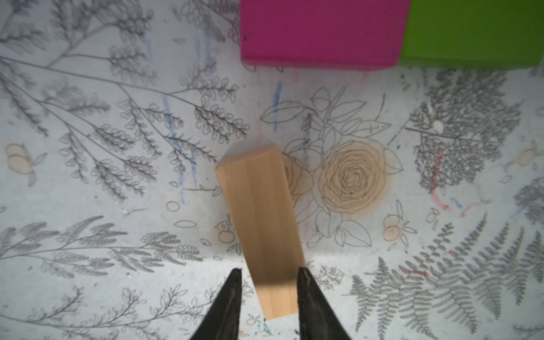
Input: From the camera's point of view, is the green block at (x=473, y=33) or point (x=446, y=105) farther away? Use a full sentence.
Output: Of point (x=446, y=105) and the green block at (x=473, y=33), the one sitting further away is point (x=446, y=105).
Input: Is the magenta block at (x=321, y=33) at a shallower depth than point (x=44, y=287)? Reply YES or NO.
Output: YES
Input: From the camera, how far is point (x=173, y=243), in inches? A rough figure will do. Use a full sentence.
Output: In camera coordinates, point (x=173, y=243) has a depth of 4 inches.
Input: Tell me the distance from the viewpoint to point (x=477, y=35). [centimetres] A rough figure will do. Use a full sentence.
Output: Point (x=477, y=35) is at a depth of 7 centimetres.
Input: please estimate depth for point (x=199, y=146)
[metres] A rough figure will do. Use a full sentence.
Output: Seen from the camera, point (x=199, y=146) lies at a depth of 0.09 metres.
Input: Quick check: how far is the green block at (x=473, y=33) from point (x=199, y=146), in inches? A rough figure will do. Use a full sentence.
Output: The vector from the green block at (x=473, y=33) to point (x=199, y=146) has a length of 5 inches.
